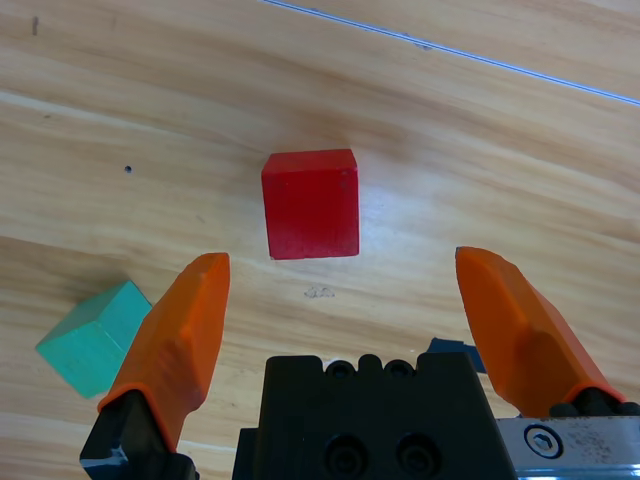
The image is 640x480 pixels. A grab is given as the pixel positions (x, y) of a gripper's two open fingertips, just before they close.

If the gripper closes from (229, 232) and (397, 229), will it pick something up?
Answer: Yes

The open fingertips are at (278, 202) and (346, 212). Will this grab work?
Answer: No

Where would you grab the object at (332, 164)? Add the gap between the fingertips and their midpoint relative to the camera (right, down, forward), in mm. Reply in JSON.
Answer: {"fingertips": [[249, 195], [375, 192]], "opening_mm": 62, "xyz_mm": [-3, -24, 193]}

